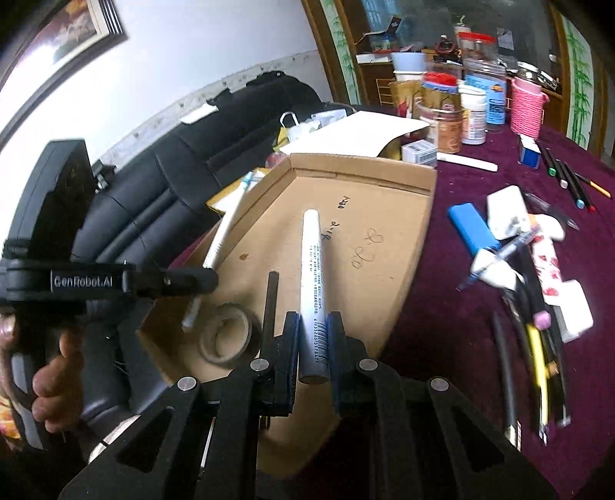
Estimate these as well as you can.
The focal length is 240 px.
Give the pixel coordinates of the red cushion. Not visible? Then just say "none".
none
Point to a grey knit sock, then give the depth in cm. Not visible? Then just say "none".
none
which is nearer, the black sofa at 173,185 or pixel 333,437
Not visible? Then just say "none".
pixel 333,437
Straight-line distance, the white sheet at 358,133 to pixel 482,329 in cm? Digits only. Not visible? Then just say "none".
30.4
